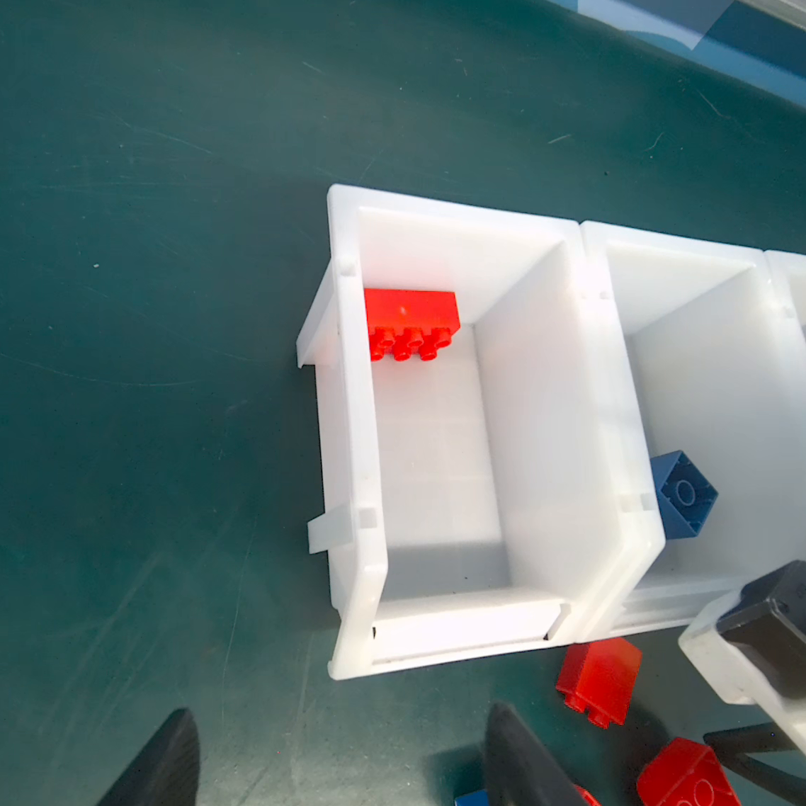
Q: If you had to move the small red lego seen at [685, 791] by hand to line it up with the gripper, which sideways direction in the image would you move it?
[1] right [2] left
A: 2
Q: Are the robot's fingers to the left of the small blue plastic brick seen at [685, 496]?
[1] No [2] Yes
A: 2
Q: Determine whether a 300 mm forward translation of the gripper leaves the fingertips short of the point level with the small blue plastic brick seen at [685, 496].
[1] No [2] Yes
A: 1
